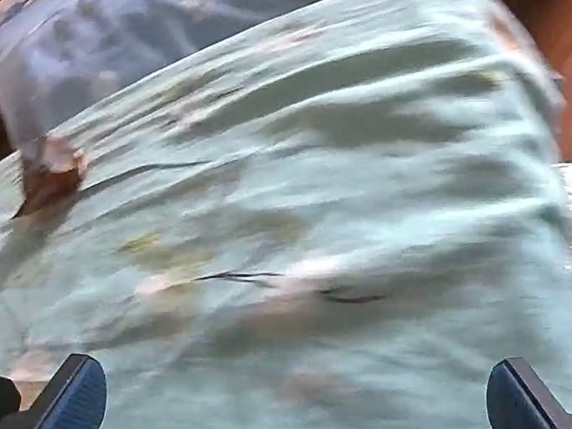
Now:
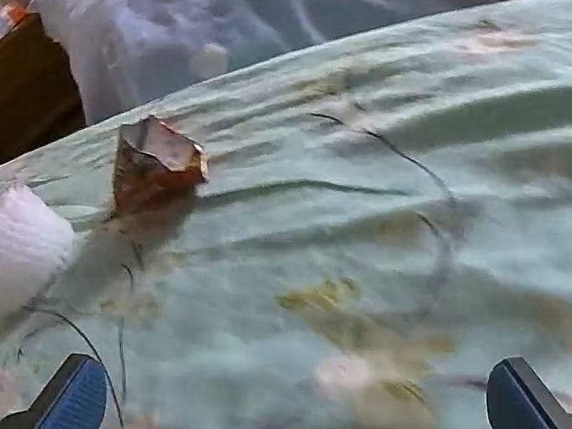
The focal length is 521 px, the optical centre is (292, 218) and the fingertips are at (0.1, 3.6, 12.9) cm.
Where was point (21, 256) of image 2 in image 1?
out of view
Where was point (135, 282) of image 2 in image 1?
[38, 258]
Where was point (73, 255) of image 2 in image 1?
out of view
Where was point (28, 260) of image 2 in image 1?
out of view
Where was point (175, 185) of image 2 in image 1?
[65, 184]
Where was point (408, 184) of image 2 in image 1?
[209, 155]
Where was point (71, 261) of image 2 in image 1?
out of view
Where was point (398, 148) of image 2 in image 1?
[209, 131]
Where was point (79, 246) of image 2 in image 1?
[3, 242]
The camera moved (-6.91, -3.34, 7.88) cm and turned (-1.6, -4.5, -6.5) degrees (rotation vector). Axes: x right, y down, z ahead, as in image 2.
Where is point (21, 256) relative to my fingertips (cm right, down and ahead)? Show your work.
Same point in image 1: out of view, so can't triangulate
Depth ~ 28.0 cm
Right of the camera ~ -16.2 cm
Down from the camera ~ 2.3 cm
Offset = (right, down, depth) - fingertips = (-16.2, 2.3, 28.0) - (0.1, 3.6, 12.9) = (-16.3, -1.3, 15.1) cm
Between the fingers? no
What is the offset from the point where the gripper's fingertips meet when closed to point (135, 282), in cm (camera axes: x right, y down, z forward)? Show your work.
Same point in image 1: (38, 258)
Lens distortion: noticeable, but triangulation still works here
Without the rotation = (38, 258) rotated by (1.6, 4.5, 6.5) degrees = (85, 217)
Parallax in y = 217 - 282 = -65 px
Pixels from centre = 217 - 218 = -1 px
Depth = (focal length * move down - pixels from centre * move ahead) / parallax = (521 * (-3.34) - (-1) * 7.88) / (-65) = (-1740.14 - (-7.88)) / (-65) = -1732.26 / (-65) = 26.7 cm
Right of the camera ~ -8.3 cm
Down from the camera ~ 3.4 cm
Offset = (right, down, depth) - fingertips = (-8.3, 3.4, 26.7) - (0.1, 3.6, 12.9) = (-8.4, -0.2, 13.8) cm
Between the fingers? no
